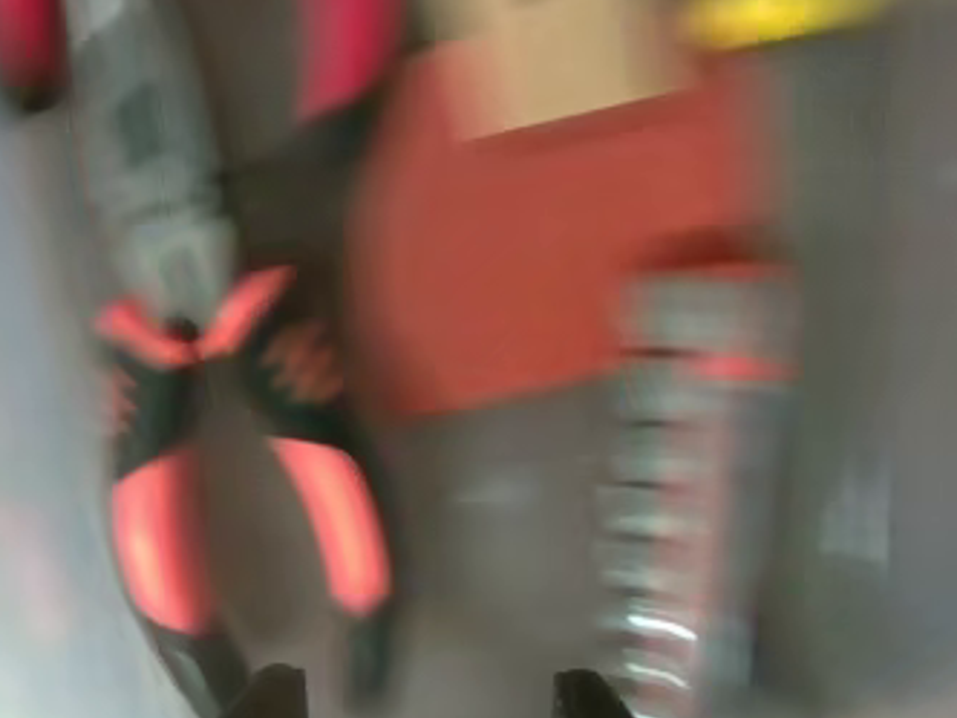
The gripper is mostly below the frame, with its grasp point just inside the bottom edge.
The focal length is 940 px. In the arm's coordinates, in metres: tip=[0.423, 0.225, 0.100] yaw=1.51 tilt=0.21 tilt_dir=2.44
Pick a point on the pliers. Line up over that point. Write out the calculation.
Pliers: pixel (79, 15)
Going straight down, the gripper lands at: (365, 410)
Error right in the image ≈ -0.052 m
Error up in the image ≈ 0.078 m
Image right, in the arm's axes = (cos(yaw), sin(yaw)) = (cos(1.51), sin(1.51)) = (0.061, 0.998)
Image up, in the arm's axes = (-sin(yaw), cos(yaw)) = (-0.998, 0.061)
Move = error right × image right + error up × image up = -0.052 × (0.061, 0.998) + 0.078 × (-0.998, 0.061) = (-0.081, -0.047) m
Target = tip + move = (0.423, 0.225) + (-0.081, -0.047) = (0.342, 0.178) m
Distance to move = √((-0.081)² + (-0.047)²) = 0.094 m
Lined up to begin with (within 0.02 m)? 0.094 ≥ 0.02, so no
